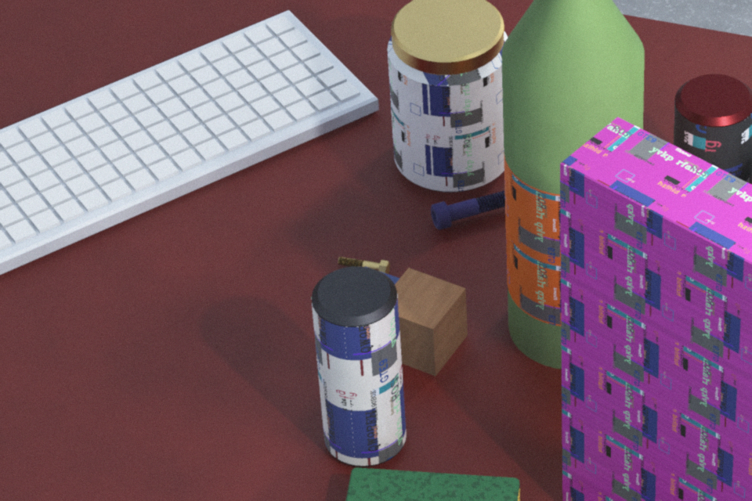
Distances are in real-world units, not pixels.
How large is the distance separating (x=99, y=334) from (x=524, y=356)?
289 millimetres

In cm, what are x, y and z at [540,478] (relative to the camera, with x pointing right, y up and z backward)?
(10.5, -14.5, -175.9)

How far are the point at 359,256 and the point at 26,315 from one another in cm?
23.4

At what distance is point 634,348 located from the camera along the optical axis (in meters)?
1.591

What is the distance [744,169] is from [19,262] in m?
0.505

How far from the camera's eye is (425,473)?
5.681 feet

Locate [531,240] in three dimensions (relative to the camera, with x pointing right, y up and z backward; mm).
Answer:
(99, 6, -1763)

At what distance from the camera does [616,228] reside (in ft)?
5.053

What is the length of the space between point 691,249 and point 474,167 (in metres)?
0.456

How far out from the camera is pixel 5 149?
200.1 cm

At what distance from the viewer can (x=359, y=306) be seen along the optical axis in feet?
5.545

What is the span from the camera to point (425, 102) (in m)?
1.905

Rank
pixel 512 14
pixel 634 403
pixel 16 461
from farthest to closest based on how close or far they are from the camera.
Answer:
pixel 512 14
pixel 16 461
pixel 634 403

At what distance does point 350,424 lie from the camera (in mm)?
1744

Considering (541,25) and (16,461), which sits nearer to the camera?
(541,25)

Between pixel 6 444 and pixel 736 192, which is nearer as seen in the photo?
pixel 736 192

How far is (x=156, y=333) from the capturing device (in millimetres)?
1875
